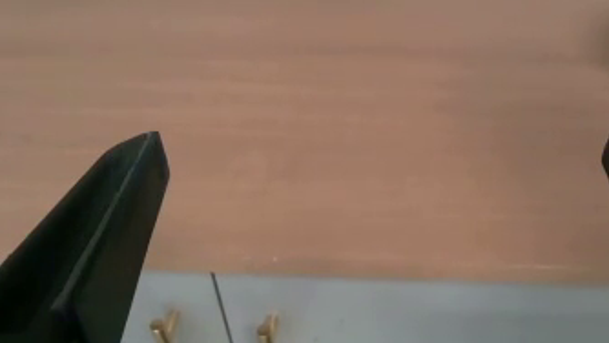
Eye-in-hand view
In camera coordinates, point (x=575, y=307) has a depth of 40 cm.
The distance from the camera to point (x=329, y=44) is 56 cm.
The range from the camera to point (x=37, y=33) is 59 cm.
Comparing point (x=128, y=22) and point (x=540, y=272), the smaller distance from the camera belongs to point (x=540, y=272).
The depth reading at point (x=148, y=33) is 58 cm.
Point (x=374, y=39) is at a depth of 56 cm.
